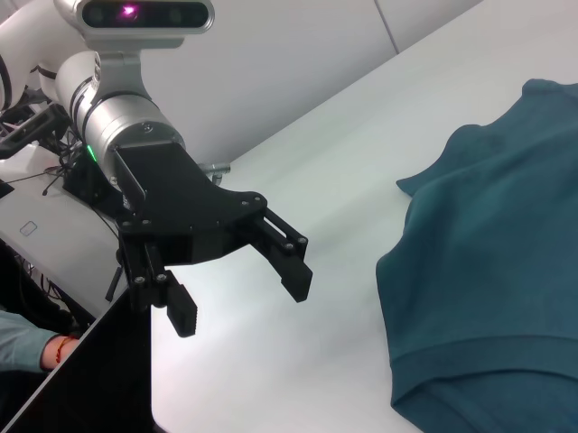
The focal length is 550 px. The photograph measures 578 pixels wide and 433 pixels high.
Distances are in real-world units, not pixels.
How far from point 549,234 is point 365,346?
142mm

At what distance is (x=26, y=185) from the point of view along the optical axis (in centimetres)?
158.4

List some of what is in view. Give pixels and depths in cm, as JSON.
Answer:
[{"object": "shirt", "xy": [497, 271], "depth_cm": 36.4}]

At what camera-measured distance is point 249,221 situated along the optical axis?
0.958 feet

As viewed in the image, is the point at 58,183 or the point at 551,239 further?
the point at 58,183

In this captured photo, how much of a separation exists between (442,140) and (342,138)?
0.479 feet

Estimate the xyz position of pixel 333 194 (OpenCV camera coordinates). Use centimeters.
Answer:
(4.0, -2.5, 55.5)

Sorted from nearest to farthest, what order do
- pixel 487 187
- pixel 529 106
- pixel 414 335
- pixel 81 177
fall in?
pixel 414 335
pixel 487 187
pixel 529 106
pixel 81 177

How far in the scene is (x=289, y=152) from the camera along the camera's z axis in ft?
2.265

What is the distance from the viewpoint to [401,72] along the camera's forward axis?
2.306 ft

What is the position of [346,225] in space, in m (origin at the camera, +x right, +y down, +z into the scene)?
(0.048, 0.006, 0.501)

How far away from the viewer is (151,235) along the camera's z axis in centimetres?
26.4

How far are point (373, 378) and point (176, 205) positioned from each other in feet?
0.555

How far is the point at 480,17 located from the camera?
70.4 cm

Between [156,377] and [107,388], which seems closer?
[156,377]

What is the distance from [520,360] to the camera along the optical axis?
30.7cm

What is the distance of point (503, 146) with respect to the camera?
0.462m

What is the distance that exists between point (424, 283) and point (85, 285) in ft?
4.891
